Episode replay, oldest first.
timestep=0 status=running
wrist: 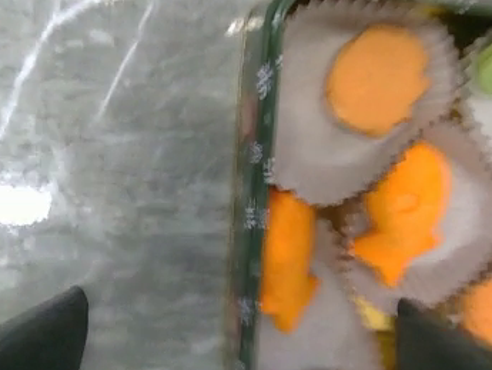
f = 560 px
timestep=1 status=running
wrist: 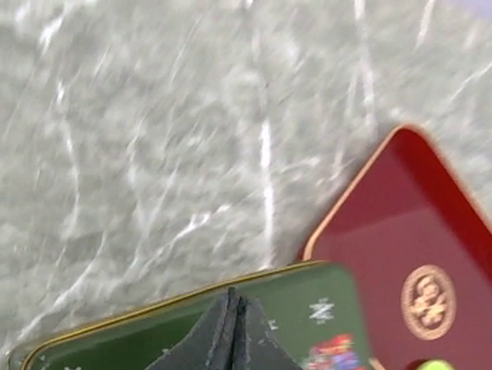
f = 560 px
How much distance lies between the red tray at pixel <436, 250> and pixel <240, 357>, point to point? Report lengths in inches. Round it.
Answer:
approximately 15 inches
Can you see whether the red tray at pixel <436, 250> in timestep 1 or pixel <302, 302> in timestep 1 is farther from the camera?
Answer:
the red tray at pixel <436, 250> in timestep 1
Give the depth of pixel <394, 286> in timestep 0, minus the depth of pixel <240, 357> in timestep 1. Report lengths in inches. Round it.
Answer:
6 inches
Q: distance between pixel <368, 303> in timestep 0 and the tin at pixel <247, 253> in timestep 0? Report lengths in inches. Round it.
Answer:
approximately 3 inches
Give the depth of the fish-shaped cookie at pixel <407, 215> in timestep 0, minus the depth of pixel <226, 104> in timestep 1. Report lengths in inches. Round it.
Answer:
-5 inches
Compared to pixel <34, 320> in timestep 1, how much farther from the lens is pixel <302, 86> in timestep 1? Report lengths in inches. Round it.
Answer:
approximately 5 inches
